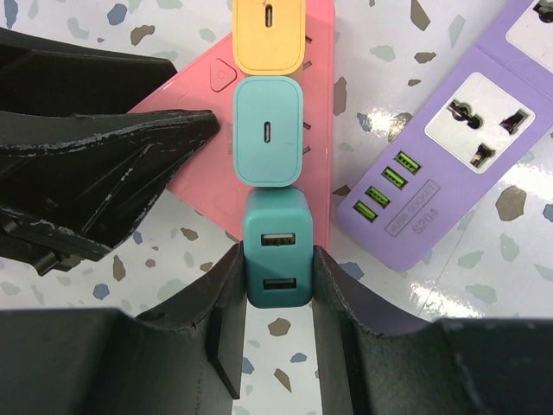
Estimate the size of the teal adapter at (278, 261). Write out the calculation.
True span ≈ 4.6 cm
Opposite edges: (276, 189), (280, 307)
Span in the image = √((280 - 276)² + (307 - 189)²) = 118 px
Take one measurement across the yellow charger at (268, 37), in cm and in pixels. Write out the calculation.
True span ≈ 2.7 cm
Opposite edges: (232, 37), (305, 37)
Span in the image = 305 - 232 = 73 px
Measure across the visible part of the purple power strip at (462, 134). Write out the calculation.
True span ≈ 4.7 cm
Opposite edges: (426, 103), (505, 171)
Span in the image = √((505 - 426)² + (171 - 103)²) = 104 px
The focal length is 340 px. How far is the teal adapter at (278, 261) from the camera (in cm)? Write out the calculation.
Depth = focal length × true span / span in the image = 340 × 4.6 / 118 = 13.3 cm
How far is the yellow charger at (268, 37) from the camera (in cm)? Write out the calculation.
Depth = focal length × true span / span in the image = 340 × 2.7 / 73 = 12.6 cm
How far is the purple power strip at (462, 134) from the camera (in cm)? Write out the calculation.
Depth = focal length × true span / span in the image = 340 × 4.7 / 104 = 15.4 cm
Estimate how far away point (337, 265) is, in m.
0.117
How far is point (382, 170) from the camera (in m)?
0.166
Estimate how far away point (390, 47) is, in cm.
18.5
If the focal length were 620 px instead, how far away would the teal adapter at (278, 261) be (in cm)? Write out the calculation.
Depth = focal length × true span / span in the image = 620 × 4.6 / 118 = 24.2 cm
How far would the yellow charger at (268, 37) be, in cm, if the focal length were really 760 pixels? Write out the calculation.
Depth = focal length × true span / span in the image = 760 × 2.7 / 73 = 28.1 cm
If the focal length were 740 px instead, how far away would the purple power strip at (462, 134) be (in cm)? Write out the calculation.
Depth = focal length × true span / span in the image = 740 × 4.7 / 104 = 33.4 cm
